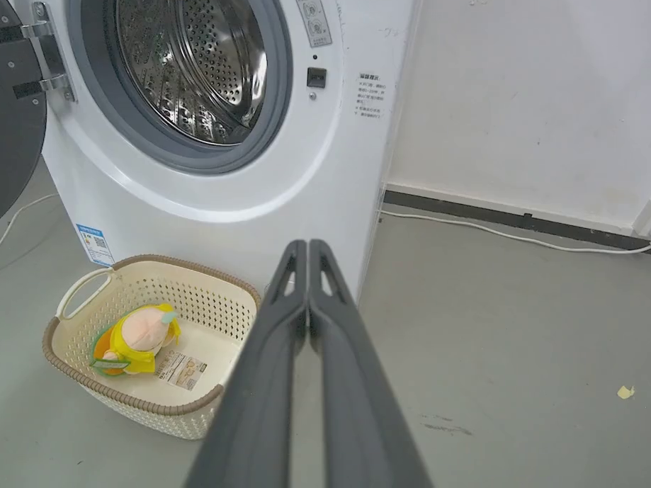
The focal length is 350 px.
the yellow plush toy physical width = 9.6 cm
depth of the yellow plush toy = 52.5 cm
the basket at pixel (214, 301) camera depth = 63.6 cm
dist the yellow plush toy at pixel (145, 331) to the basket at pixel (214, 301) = 13.7 cm
